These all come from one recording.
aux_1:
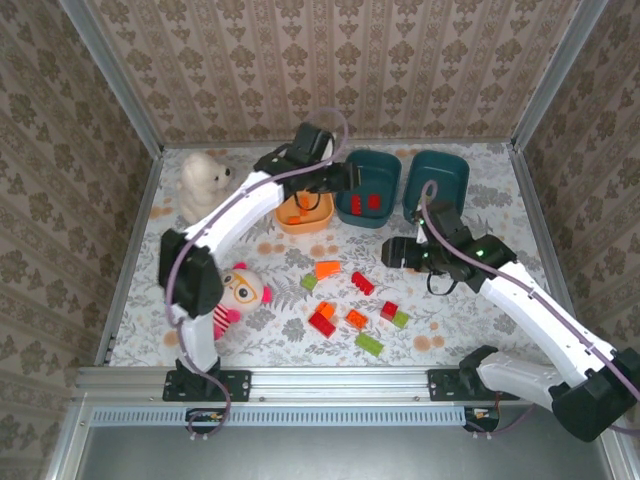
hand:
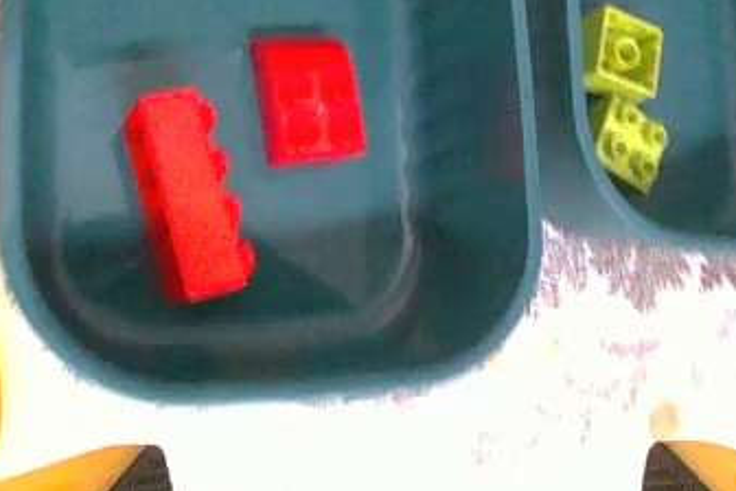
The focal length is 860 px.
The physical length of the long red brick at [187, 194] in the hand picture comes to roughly 65 mm.
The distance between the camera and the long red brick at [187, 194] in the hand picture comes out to 264 mm.
